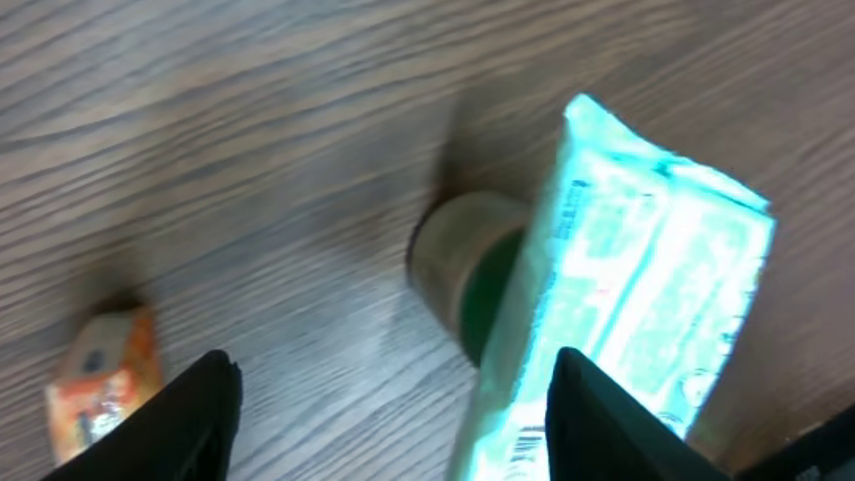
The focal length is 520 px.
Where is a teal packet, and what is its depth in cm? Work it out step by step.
Location: (634, 280)
Endpoints: (509, 283), (726, 357)
Size in pixels = √((726 - 509)² + (357 - 283)²) = 229 px
True size ≈ 7.0 cm
Depth = focal length × true size / size in pixels = 520 × 7.0 / 229 = 15.9 cm
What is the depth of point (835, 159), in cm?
30.4
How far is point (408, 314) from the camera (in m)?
0.252
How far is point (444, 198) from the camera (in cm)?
24.4
